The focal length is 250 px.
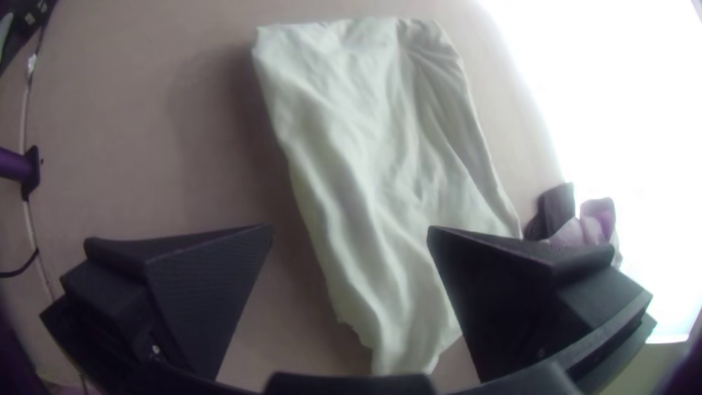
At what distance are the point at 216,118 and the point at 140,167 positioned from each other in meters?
0.08

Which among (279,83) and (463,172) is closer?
(279,83)

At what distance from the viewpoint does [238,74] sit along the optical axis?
0.19 metres

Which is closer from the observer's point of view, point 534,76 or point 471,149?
point 471,149

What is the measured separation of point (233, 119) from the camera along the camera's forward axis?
18.2 cm

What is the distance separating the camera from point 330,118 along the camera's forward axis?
16.3cm

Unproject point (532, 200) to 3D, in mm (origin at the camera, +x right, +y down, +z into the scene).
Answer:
(264, 47, 296)

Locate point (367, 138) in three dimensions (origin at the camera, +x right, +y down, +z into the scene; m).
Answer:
(0.011, -0.020, 0.172)

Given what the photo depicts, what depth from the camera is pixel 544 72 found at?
1.335 ft

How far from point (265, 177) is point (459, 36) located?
1.034 ft

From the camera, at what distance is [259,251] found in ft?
0.30

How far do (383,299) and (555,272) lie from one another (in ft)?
0.41

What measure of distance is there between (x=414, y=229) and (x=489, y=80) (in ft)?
0.86

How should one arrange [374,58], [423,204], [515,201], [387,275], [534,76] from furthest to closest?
[534,76] → [515,201] → [374,58] → [423,204] → [387,275]

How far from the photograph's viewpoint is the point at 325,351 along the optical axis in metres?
0.17

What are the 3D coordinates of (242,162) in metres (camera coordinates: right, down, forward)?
(-0.084, -0.004, 0.179)

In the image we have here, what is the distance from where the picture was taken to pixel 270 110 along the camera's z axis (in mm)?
157

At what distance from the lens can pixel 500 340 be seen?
5.1cm

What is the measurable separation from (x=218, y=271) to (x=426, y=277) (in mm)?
140

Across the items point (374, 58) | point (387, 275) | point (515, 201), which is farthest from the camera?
point (515, 201)

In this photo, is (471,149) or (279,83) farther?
(471,149)

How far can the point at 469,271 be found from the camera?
0.07 metres

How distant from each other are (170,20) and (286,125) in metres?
0.18
